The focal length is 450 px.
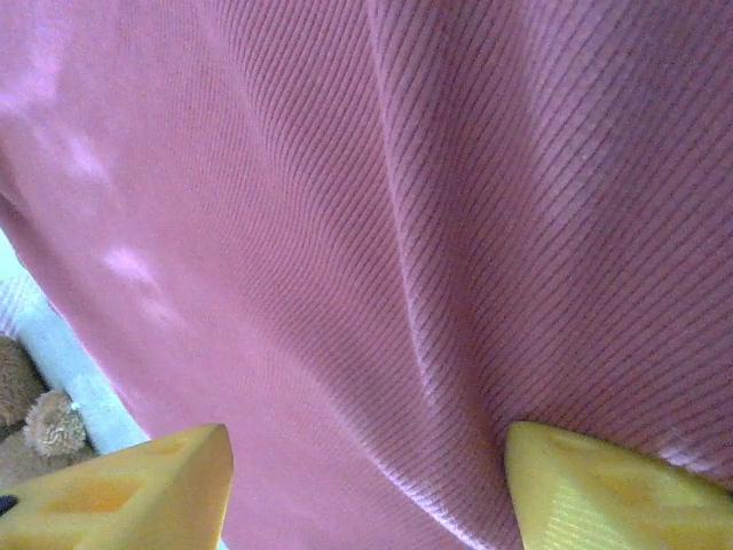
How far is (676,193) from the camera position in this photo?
0.059 meters

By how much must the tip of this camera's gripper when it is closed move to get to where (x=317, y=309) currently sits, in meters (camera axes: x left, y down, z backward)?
(0.013, -0.027, -0.022)

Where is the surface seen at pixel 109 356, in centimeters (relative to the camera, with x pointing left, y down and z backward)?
(14.8, 4.7, -26.2)

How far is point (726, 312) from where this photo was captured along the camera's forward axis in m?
0.060

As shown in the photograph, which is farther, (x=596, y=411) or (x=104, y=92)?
(x=104, y=92)

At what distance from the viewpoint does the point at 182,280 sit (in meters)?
0.165

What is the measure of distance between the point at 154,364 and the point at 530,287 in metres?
0.209

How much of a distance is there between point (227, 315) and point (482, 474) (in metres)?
0.096

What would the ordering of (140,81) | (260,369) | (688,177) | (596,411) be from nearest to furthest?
(688,177) → (596,411) → (140,81) → (260,369)

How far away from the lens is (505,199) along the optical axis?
0.073 metres

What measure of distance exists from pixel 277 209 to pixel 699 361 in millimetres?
88

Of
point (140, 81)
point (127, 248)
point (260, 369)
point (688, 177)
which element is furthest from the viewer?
point (127, 248)

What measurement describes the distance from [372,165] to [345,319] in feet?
0.127

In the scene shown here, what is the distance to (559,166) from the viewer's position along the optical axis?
65 mm

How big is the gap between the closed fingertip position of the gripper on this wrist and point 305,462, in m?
0.079

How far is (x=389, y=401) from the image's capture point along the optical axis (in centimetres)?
10.7

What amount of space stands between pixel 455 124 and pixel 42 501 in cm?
8.2

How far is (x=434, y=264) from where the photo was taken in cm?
7.9

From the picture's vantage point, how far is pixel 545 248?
7.1 cm

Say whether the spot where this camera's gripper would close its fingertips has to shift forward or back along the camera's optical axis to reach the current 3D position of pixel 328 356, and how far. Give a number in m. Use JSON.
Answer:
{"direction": "forward", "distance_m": 0.025}

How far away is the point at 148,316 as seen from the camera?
20.5cm

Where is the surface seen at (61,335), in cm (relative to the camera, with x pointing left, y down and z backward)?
(23.3, 4.5, -34.6)

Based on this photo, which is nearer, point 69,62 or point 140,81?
point 140,81

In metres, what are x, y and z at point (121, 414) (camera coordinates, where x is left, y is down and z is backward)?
(0.172, 0.099, -0.321)

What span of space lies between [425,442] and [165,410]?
0.192m

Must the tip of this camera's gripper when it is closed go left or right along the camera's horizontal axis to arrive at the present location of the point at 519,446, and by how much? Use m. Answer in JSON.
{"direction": "right", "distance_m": 0.029}
